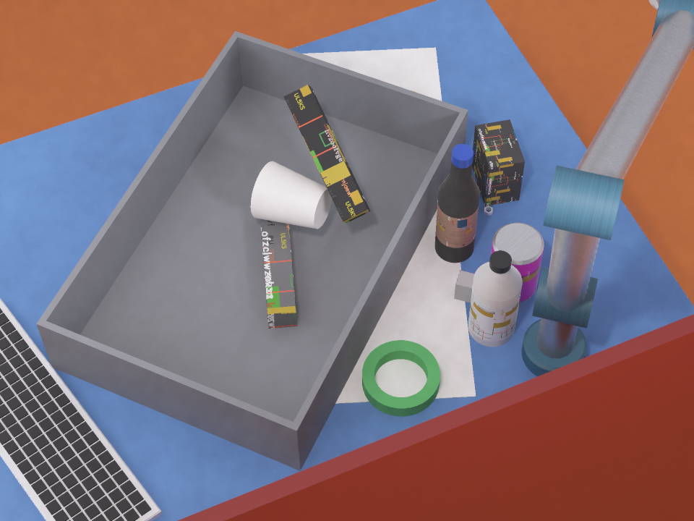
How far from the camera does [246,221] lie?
2.21 m

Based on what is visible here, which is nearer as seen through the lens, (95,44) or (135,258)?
(135,258)

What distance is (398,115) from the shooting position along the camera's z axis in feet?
7.36

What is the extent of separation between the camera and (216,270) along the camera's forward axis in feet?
7.08

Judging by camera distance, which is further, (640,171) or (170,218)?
(640,171)

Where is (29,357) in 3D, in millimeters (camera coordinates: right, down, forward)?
(-459, 140, 2059)

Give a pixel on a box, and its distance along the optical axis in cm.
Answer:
(327, 154), 206.8 cm

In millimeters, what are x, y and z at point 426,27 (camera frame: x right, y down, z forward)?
(136, -397, 2435)

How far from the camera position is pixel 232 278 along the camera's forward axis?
7.048 feet

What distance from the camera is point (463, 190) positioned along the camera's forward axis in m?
2.03

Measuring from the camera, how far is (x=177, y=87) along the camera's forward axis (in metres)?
2.37

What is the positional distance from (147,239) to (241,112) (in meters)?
0.29

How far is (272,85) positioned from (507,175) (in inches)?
16.91

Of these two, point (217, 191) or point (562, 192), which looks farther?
point (217, 191)

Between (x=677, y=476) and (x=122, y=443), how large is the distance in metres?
0.78

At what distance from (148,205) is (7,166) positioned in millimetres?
272

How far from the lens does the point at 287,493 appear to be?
150.4 cm

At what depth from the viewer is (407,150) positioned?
89.87 inches
